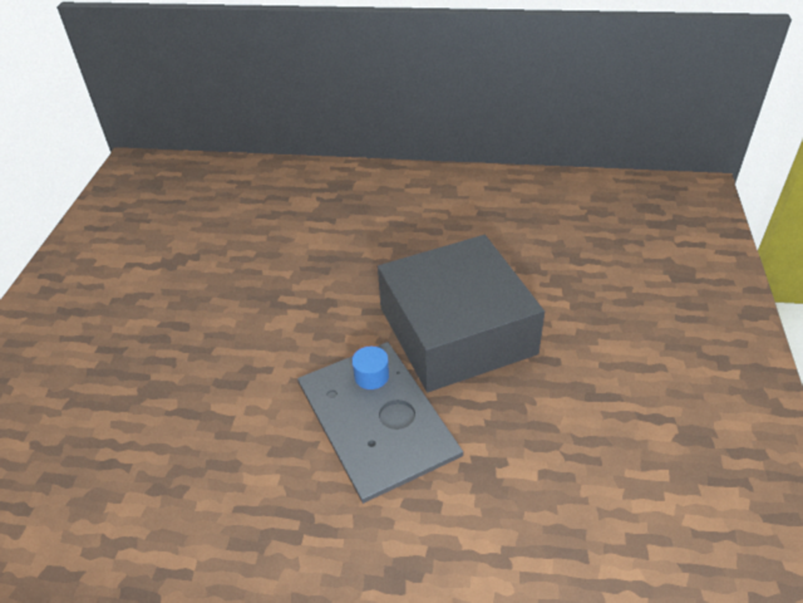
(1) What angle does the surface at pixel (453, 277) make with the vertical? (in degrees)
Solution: ~90°
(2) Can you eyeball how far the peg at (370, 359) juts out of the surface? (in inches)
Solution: ~1.2 in
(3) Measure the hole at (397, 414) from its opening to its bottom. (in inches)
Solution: ~0.3 in
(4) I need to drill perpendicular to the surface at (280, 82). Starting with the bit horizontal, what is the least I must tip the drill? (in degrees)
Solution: ~0°
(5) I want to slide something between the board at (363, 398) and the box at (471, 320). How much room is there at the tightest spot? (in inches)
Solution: ~0.3 in
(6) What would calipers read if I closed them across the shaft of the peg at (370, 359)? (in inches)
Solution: ~1.7 in
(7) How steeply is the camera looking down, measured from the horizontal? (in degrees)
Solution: ~44°
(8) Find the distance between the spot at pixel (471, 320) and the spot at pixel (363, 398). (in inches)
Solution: ~6.1 in
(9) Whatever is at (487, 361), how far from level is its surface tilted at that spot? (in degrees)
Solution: ~90°
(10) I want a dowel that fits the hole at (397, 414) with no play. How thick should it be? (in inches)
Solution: ~1.7 in
